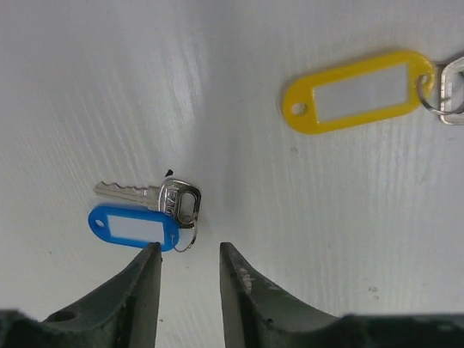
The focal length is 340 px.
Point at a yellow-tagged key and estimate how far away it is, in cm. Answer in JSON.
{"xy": [298, 106], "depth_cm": 12.6}
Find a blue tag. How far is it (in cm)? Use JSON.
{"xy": [126, 225], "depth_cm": 16.9}
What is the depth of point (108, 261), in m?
0.186
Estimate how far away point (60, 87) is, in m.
0.142
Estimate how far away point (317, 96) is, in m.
0.122
